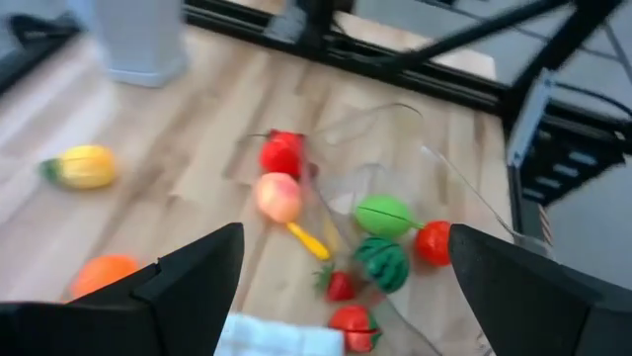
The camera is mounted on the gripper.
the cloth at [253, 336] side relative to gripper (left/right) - Left
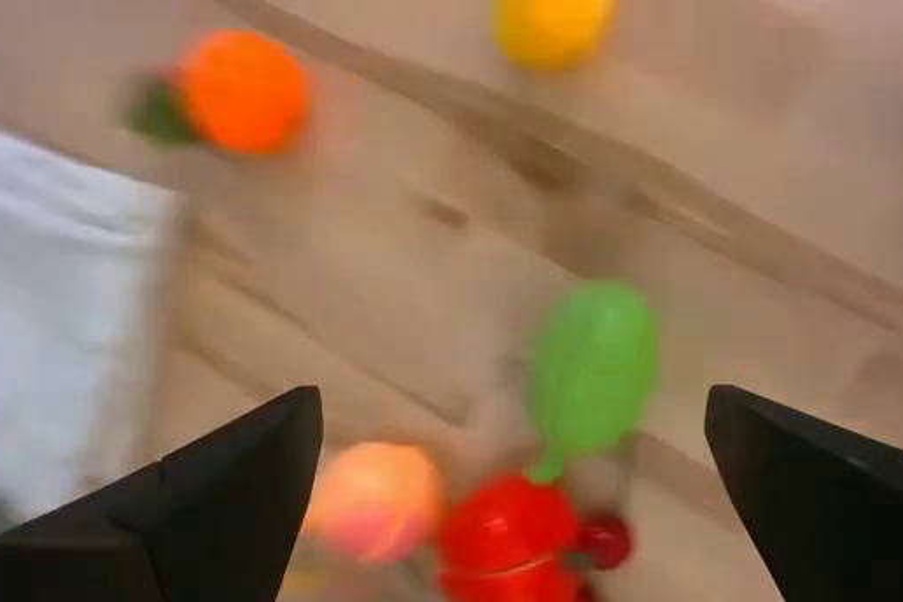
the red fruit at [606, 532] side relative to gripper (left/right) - Right
